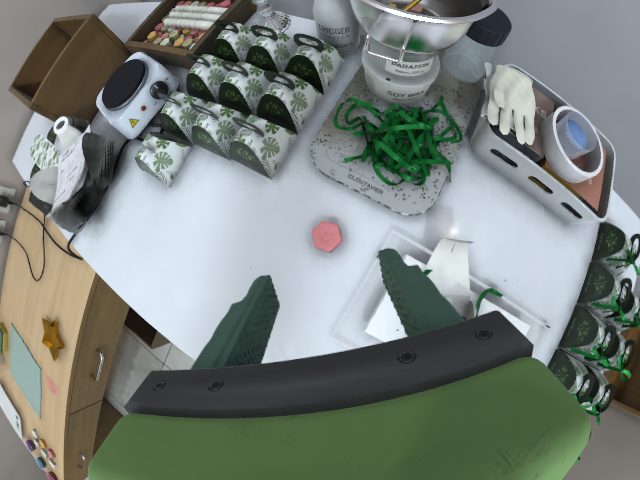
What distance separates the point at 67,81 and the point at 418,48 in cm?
56.2

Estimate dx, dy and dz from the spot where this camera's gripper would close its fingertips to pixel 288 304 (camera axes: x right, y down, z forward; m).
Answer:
(-0.043, 0.053, 0.156)

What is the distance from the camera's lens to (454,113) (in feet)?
1.091

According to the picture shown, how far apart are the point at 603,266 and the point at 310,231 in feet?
1.486

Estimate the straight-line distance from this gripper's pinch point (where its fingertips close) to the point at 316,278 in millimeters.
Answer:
157

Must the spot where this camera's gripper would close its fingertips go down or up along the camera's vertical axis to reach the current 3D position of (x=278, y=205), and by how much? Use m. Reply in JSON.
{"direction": "up", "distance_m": 0.069}

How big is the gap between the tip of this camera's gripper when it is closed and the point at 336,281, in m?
0.155

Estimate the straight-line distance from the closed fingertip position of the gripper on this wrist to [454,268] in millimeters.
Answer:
183

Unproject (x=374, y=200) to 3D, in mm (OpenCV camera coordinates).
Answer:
(65, -47, 334)

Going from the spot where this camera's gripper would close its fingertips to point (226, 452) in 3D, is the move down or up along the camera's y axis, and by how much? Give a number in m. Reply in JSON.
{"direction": "down", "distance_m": 0.016}

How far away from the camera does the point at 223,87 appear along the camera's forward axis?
33.4 cm

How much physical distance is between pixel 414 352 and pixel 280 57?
40.3 cm

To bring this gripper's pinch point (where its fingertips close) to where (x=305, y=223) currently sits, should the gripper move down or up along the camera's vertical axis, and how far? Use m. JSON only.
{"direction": "up", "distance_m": 0.046}

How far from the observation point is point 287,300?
1.115 feet

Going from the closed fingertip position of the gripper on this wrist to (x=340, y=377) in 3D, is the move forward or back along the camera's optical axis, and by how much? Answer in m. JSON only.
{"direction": "back", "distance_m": 0.122}

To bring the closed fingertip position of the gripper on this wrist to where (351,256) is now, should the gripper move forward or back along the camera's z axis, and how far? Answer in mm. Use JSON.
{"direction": "forward", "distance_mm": 153}

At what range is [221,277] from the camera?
35.2 cm

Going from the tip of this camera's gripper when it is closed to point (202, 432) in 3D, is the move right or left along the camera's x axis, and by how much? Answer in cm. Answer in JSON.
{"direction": "left", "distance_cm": 3.1}

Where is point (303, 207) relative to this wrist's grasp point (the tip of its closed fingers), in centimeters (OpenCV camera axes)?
(-2.5, -6.6, 16.5)

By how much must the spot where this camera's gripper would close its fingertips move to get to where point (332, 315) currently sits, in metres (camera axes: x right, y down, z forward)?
(0.010, 0.064, 0.149)
